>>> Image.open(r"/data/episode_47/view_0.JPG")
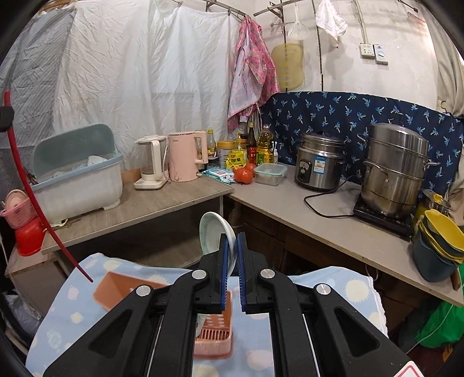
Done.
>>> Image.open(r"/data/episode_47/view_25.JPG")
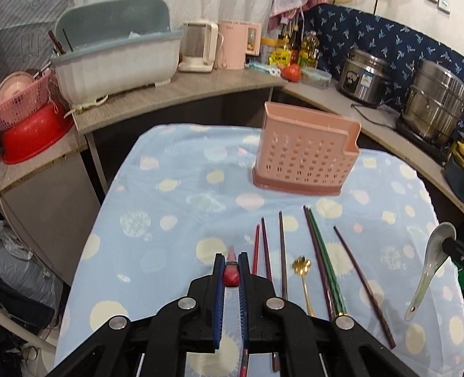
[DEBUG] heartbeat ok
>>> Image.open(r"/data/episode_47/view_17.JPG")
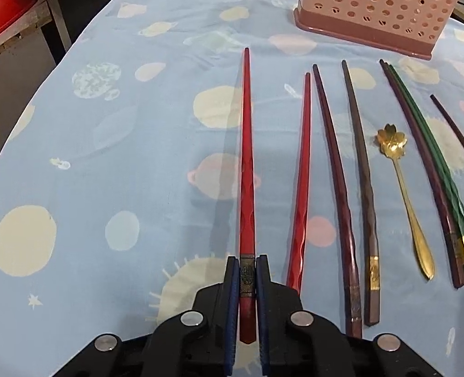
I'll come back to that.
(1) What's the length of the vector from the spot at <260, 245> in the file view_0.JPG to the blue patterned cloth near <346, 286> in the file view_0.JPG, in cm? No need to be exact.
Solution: I'd say 61 centimeters.
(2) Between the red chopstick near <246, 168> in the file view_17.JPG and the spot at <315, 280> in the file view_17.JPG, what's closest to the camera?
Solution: The spot at <315, 280> in the file view_17.JPG is nearer the lens.
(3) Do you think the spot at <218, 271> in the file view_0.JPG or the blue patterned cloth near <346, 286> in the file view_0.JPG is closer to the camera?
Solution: The closer one is the spot at <218, 271> in the file view_0.JPG.
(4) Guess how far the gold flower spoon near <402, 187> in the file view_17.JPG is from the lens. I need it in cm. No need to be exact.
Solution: It's 18 centimeters away.
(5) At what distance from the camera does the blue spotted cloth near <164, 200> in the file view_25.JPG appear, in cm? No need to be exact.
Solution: Roughly 38 centimeters.
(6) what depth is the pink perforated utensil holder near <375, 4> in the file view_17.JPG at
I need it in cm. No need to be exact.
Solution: About 23 centimeters.
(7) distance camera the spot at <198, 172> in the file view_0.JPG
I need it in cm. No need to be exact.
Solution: Estimated at 89 centimeters.
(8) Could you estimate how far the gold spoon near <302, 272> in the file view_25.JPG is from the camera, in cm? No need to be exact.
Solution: It's roughly 30 centimeters from the lens.
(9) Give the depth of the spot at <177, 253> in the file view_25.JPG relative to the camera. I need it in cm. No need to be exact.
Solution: Somewhere near 31 centimeters.
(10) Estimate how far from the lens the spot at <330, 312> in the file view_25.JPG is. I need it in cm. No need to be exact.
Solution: Its depth is about 25 centimeters.
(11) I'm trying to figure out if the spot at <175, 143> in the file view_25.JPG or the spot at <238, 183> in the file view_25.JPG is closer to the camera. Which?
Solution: Closer: the spot at <238, 183> in the file view_25.JPG
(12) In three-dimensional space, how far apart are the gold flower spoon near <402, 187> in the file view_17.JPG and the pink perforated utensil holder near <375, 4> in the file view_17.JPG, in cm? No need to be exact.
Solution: Just about 21 centimeters.
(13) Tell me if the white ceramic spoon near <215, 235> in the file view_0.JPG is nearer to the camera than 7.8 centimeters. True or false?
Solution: false
